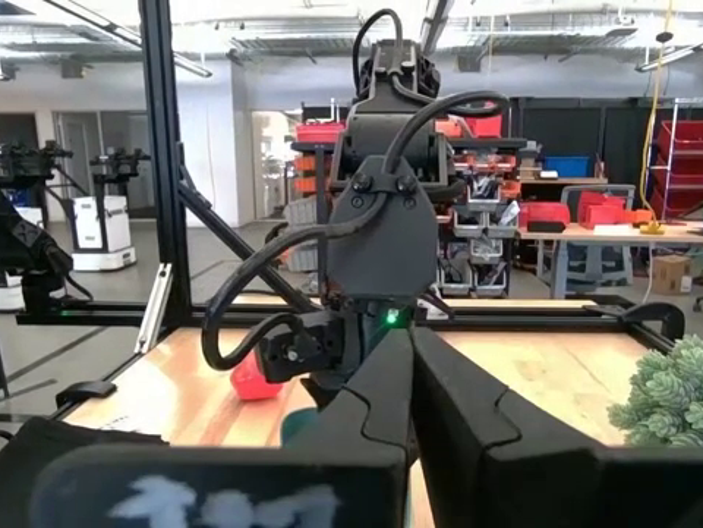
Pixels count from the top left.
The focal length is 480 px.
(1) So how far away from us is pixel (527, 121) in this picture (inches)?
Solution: about 164.2 in
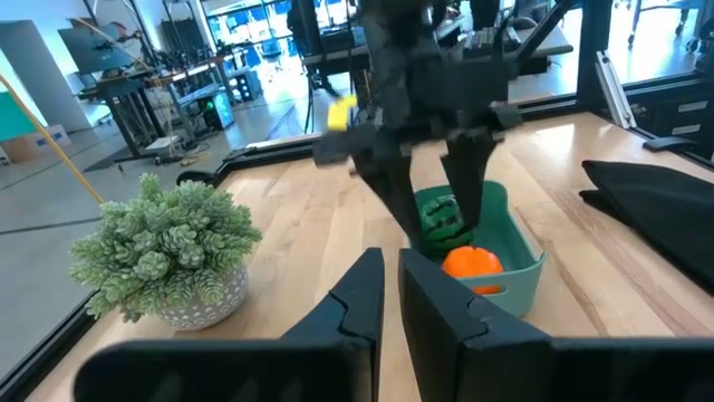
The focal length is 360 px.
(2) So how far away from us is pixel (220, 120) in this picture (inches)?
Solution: about 167.9 in
